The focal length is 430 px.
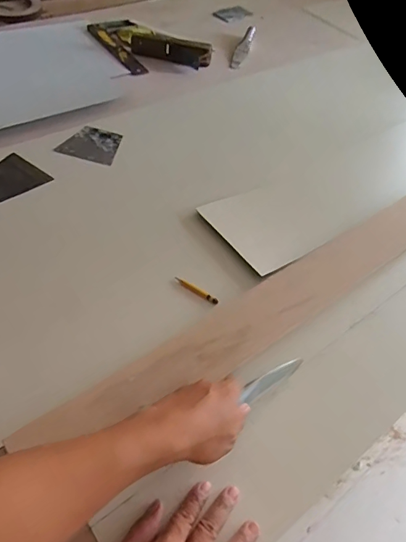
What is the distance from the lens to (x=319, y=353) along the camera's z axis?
58.3 centimetres

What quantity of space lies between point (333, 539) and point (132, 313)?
0.809m

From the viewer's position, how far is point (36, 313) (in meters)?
0.875

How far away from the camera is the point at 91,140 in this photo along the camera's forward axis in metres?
0.820

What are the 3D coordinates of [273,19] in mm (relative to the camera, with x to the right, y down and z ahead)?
(217, -774, 1325)

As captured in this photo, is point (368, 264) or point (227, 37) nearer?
point (368, 264)

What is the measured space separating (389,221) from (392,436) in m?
0.862

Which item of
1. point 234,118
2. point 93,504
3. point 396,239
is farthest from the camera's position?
point 234,118

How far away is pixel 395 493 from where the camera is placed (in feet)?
3.977

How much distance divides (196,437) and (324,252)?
0.392m

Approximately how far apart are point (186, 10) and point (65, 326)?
94.8 cm

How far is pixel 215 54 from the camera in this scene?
1066 millimetres

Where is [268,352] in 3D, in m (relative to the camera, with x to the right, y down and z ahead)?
(0.085, 0.106, 0.564)

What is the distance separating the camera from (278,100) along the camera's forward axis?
1.026 metres

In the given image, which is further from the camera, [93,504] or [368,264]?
[368,264]

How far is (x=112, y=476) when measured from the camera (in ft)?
1.090

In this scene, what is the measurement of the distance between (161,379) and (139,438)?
0.157 m

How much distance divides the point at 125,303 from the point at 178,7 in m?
0.899

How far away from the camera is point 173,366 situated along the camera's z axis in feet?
1.717

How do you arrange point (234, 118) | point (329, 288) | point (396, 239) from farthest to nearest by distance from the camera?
point (234, 118), point (396, 239), point (329, 288)

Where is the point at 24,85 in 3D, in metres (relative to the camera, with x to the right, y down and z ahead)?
(-0.480, -0.500, 1.162)

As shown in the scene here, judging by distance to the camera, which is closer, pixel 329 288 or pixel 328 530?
pixel 329 288

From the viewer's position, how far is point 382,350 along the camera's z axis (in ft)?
1.975
